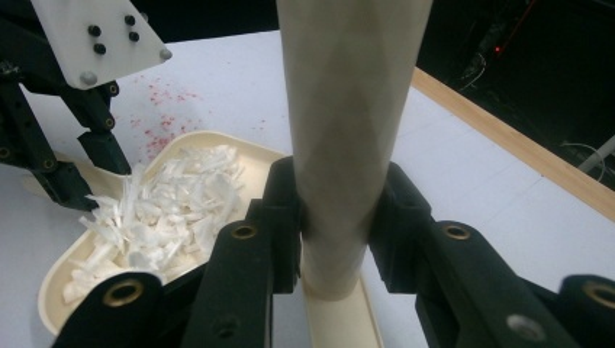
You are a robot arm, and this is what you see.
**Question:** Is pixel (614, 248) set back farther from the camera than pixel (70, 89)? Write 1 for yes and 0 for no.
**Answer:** 1

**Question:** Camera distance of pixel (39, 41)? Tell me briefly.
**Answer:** It's roughly 12.9 cm from the lens.

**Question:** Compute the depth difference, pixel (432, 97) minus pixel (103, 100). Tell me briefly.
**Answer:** The gap is 24.5 cm.

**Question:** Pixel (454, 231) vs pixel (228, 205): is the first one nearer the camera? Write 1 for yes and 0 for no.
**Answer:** 1

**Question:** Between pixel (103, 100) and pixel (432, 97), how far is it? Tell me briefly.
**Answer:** I get 40.7 cm.

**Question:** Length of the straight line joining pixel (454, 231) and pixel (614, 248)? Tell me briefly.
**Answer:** Roughly 32.3 cm in a straight line.

